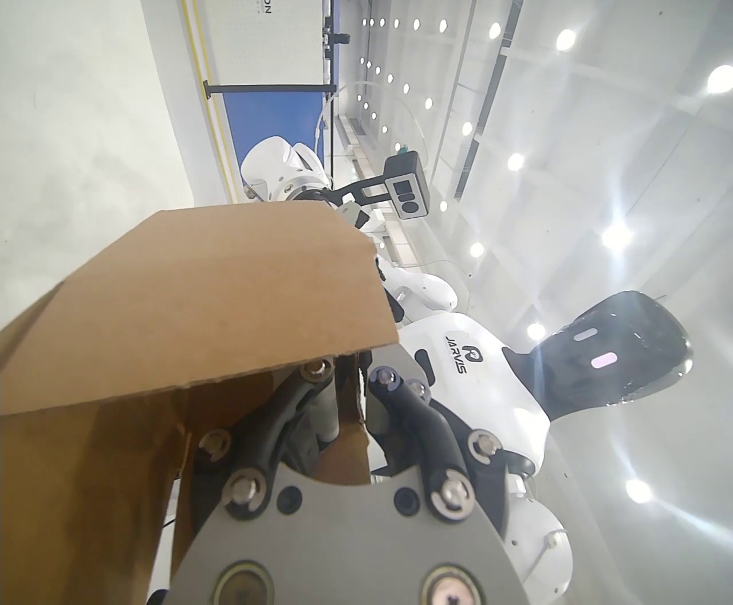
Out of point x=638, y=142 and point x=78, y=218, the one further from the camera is point x=638, y=142.
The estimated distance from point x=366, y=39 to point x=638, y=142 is 6.19 metres.
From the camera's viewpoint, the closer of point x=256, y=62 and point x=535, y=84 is point x=256, y=62.
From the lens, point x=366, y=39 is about 6.14 metres away.
